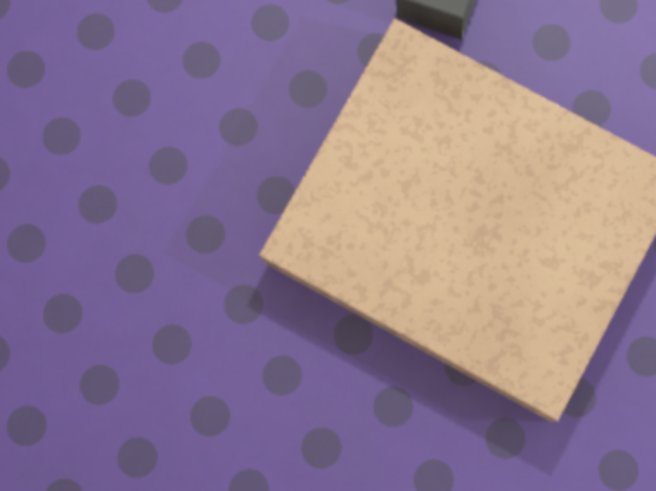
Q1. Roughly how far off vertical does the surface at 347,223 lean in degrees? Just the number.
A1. 90

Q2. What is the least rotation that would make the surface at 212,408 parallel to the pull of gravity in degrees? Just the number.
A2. 90

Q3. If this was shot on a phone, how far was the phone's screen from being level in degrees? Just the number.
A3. 8

